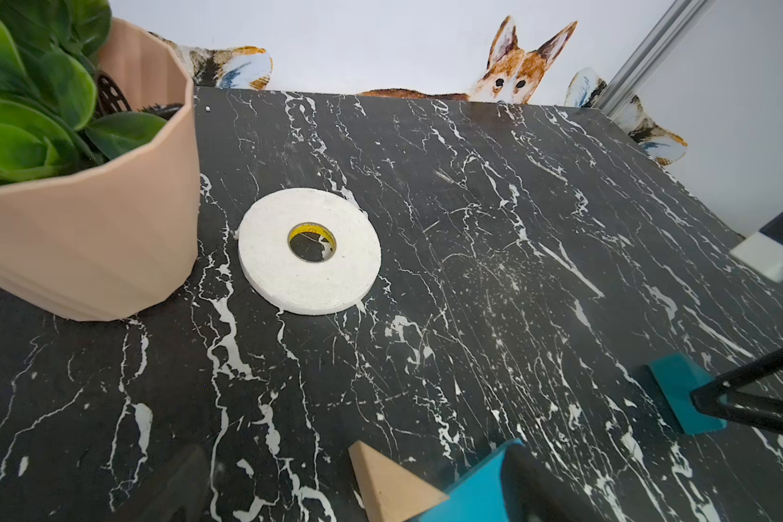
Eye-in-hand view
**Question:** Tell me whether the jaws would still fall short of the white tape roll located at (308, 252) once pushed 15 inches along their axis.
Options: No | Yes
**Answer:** No

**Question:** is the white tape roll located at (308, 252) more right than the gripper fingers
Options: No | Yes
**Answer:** No

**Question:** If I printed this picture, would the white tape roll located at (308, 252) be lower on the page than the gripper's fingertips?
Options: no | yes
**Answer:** no

